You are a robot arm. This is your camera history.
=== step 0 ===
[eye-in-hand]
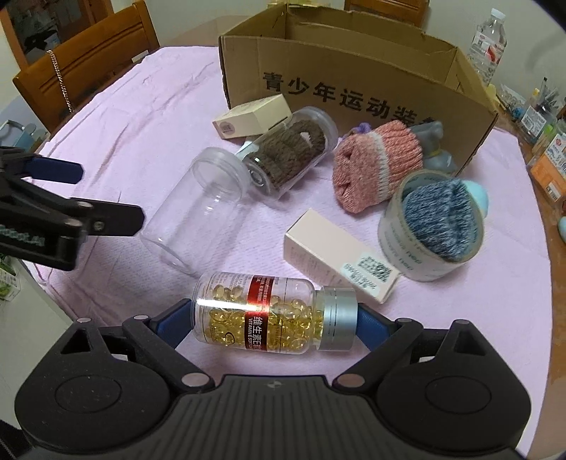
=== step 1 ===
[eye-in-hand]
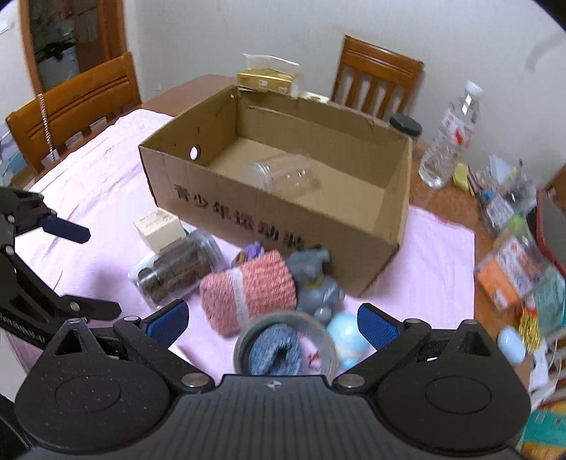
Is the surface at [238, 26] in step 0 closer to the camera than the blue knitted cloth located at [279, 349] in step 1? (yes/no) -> No.
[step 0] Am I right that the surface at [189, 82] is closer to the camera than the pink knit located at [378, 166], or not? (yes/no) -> No.
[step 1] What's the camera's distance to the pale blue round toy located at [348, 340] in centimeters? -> 21.5
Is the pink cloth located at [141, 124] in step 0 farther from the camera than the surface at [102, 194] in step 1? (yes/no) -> No.
